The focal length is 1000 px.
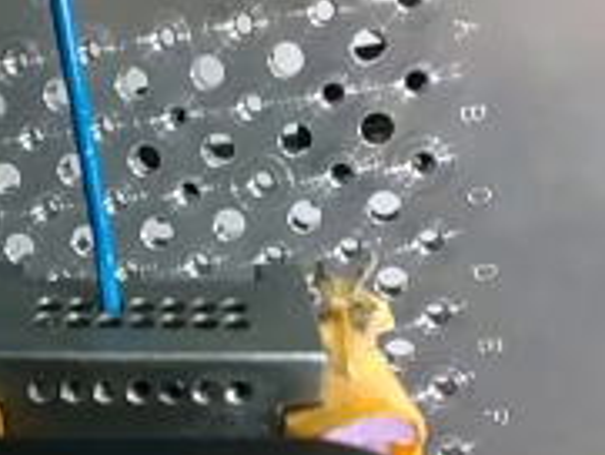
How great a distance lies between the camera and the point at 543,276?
0.27 m

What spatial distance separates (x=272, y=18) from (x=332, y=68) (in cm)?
1.9

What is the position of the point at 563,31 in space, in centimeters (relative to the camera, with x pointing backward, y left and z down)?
(-25.1, -6.0, -4.5)

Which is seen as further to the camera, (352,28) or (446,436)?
(446,436)

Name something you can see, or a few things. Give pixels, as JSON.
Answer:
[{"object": "blue cable", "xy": [78, 78]}, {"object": "grey connector", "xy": [135, 342]}]

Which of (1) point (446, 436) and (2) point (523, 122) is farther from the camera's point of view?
(1) point (446, 436)

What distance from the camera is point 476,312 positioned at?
0.27 metres

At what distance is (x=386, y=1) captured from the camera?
0.25m

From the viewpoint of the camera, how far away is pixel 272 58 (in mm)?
257

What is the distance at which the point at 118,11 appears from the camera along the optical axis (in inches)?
10.05

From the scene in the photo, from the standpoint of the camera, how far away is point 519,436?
0.910 feet

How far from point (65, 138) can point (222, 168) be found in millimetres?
43

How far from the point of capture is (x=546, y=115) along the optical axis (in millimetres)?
256

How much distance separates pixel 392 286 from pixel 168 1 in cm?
9.4

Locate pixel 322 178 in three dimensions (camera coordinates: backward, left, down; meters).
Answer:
(-0.263, -0.005, -0.012)

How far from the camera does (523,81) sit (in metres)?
0.25

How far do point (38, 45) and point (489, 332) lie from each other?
140 mm
